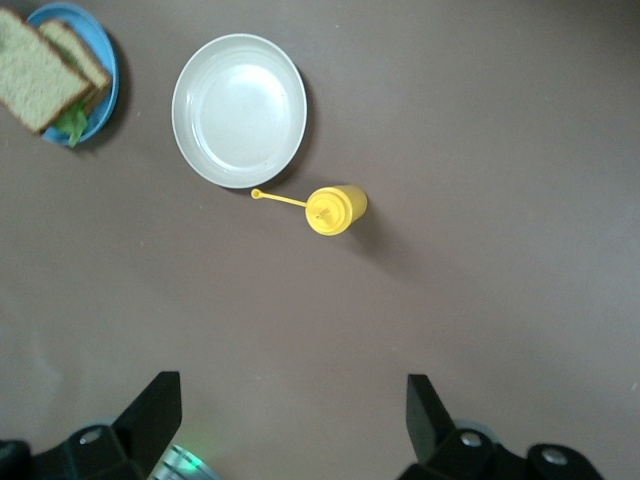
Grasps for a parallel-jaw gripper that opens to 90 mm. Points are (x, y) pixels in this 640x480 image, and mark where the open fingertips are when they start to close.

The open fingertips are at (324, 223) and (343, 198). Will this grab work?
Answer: No

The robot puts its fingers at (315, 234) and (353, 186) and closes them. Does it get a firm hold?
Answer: Yes

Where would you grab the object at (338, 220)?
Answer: [[325, 177], [340, 241]]

